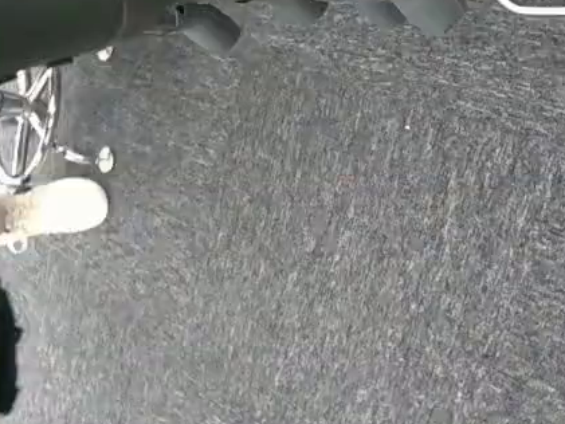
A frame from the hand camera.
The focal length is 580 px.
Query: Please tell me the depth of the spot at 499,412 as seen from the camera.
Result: Roughly 574 mm.
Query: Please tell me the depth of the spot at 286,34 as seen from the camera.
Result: Roughly 779 mm.
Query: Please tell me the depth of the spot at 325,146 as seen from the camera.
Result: Roughly 733 mm.
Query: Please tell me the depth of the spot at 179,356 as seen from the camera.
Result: Roughly 929 mm.
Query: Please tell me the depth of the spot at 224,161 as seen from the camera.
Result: Roughly 863 mm.
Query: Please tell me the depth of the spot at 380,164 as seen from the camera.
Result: Roughly 678 mm.
